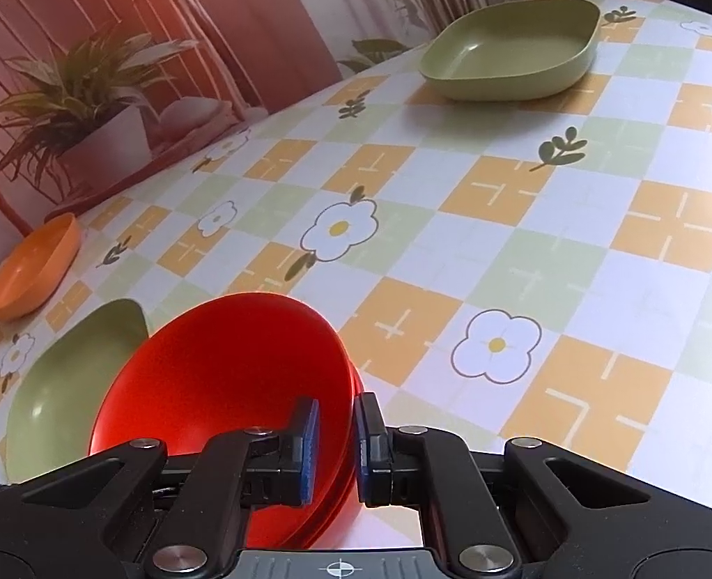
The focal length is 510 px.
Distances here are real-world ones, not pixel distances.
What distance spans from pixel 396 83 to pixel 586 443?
15.02 inches

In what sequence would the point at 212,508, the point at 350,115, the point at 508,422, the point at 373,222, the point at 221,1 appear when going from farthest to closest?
the point at 221,1, the point at 350,115, the point at 373,222, the point at 508,422, the point at 212,508

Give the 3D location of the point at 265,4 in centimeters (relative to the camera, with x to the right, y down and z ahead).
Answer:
(-11.1, -35.8, 57.9)

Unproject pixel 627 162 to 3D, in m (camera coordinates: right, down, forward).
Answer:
(0.161, -0.074, 0.272)

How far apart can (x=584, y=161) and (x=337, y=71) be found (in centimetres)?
45.7

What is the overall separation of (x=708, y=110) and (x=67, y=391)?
1.645 feet

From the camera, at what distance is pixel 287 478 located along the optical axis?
0.302ft

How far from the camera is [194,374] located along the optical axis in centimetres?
19.8

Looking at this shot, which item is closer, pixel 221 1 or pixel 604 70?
pixel 604 70

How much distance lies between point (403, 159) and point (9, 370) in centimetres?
42.9

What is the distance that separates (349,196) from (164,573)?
333 mm

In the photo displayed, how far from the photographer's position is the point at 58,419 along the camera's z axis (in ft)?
1.115

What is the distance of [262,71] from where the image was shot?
25.30 inches

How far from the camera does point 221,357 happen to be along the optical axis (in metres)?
0.198

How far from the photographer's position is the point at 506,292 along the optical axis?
9.99 inches

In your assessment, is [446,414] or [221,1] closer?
[446,414]

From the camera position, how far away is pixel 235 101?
0.663 metres

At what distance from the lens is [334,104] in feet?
1.613

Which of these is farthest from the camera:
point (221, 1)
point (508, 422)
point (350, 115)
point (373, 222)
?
point (221, 1)

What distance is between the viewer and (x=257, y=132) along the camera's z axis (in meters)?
0.534

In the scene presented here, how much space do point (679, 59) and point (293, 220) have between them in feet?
1.063

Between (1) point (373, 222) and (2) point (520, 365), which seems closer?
(2) point (520, 365)

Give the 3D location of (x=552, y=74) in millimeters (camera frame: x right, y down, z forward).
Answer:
(134, -145, 314)
